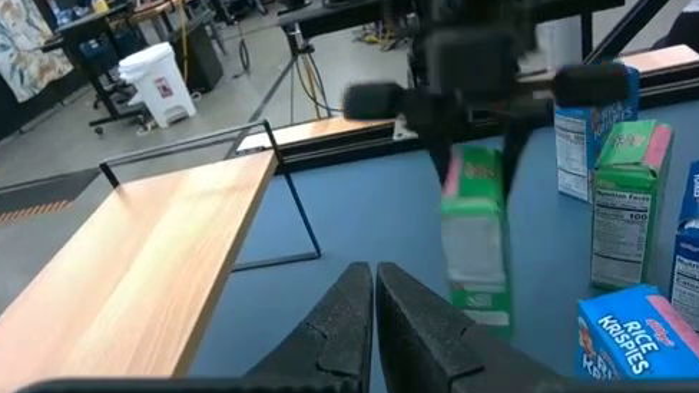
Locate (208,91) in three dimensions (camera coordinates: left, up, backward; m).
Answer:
(1.329, 0.989, -4.311)

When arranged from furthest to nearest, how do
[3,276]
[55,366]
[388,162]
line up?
[3,276] → [388,162] → [55,366]

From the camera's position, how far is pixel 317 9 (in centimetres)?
107.1

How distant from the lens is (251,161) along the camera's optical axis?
18.23 inches

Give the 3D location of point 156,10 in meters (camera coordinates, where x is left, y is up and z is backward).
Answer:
(1.698, 1.633, -4.008)

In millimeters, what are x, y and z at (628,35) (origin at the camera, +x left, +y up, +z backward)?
(-333, 193, -567)

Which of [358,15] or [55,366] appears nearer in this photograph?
[55,366]

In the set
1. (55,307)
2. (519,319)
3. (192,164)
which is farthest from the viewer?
(192,164)

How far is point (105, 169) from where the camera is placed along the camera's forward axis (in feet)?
1.66

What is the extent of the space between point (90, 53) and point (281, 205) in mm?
4170

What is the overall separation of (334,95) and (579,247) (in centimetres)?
290.6

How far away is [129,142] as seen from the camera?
3.66 metres

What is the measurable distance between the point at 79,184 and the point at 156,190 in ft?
10.68

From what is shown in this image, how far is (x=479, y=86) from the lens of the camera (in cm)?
27.4

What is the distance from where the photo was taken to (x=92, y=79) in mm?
3978

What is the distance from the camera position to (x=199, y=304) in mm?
301

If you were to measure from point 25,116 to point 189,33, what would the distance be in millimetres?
2323

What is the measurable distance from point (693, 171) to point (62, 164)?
4.29m

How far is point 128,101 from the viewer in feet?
13.85

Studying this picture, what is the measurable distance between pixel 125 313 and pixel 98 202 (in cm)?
292.0

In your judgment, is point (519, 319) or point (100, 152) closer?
point (519, 319)

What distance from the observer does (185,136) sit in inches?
136.57

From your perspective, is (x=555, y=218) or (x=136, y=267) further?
(x=555, y=218)
